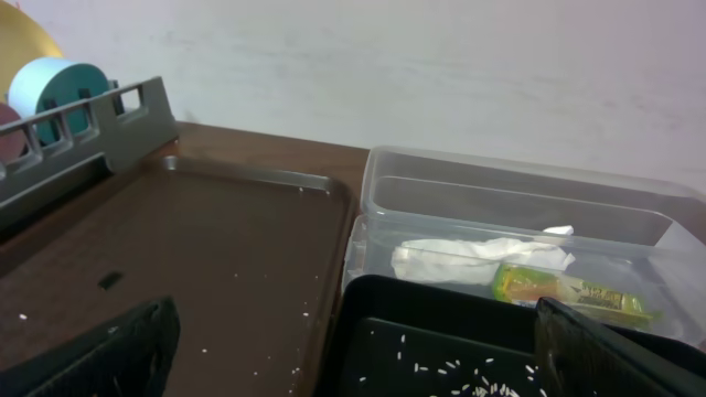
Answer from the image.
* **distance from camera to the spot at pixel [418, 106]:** 57.5 cm
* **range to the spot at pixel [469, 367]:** 27.0 cm
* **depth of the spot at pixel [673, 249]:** 35.0 cm
